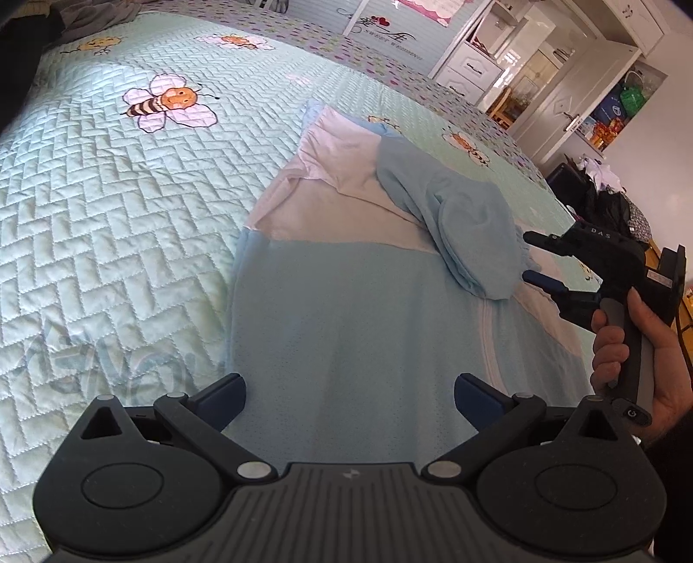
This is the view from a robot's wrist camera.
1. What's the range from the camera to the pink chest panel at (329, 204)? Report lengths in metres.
0.28
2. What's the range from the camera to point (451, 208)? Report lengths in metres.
0.36
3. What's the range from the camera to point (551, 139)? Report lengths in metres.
2.09
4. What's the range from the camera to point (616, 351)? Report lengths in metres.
0.20
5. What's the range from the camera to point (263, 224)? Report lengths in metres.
0.23
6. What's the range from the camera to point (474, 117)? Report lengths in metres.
1.12
